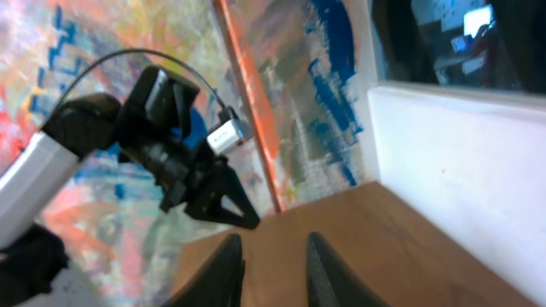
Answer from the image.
Point [462, 83] — depth?
25.0 in
Could you tell me how far apart point [255, 156] and point [313, 112] really are?
10.6 in
Judging from the image, how far is point [448, 93] from point [272, 66]?
20.9 in
I'm trying to tell which is farther from the camera, point [313, 112] or point [148, 74].
Point [313, 112]
Which is closer to the camera if you compare point [255, 156] and point [448, 93]?
Point [448, 93]
Is point [272, 66] in excess of 92 in from the lens?
No
Let me know the depth of point [513, 275].
22.7 in
